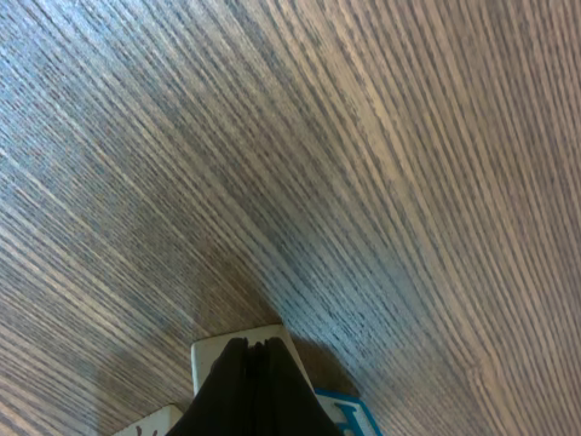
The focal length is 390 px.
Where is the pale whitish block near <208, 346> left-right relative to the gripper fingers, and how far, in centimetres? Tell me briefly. For the pale whitish block near <208, 346>: 1.4 cm left.
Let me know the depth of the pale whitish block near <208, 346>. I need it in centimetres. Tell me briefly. I'd estimate 11.8 cm.
